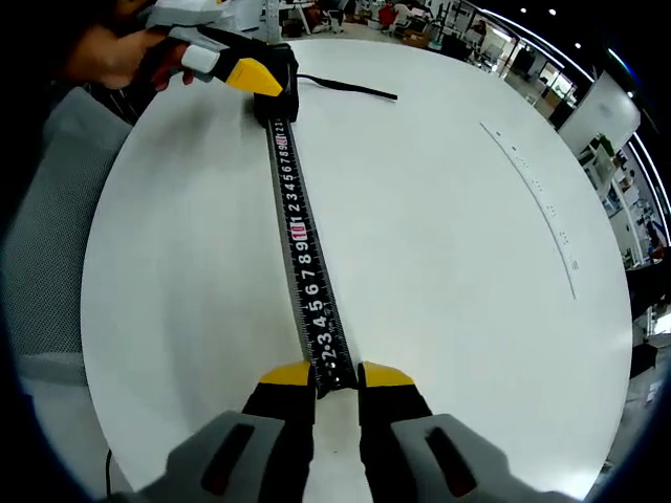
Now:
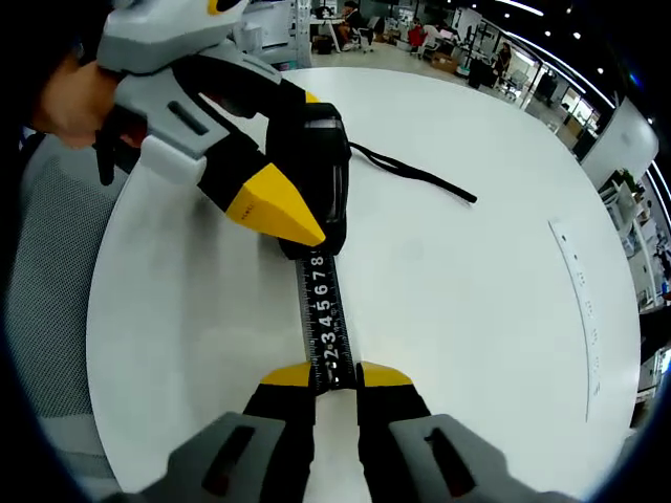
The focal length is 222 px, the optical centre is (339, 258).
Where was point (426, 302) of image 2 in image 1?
[356, 141]
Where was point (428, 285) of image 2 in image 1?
[358, 134]
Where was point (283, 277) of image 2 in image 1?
[258, 136]
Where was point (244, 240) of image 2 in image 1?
[233, 125]
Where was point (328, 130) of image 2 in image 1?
[283, 49]
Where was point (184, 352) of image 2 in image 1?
[181, 190]
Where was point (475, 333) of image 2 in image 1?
[401, 161]
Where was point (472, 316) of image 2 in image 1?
[397, 152]
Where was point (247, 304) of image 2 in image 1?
[233, 151]
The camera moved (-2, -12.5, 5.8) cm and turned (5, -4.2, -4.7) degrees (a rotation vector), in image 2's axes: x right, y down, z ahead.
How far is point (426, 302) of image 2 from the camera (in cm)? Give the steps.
Match in image 1: (356, 141)
Lens distortion: too large to triangulate
Depth by eye ≈ 14.3 cm
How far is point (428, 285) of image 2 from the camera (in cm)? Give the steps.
Match in image 1: (358, 134)
Lens distortion: too large to triangulate
Depth by eye ≈ 14.8 cm
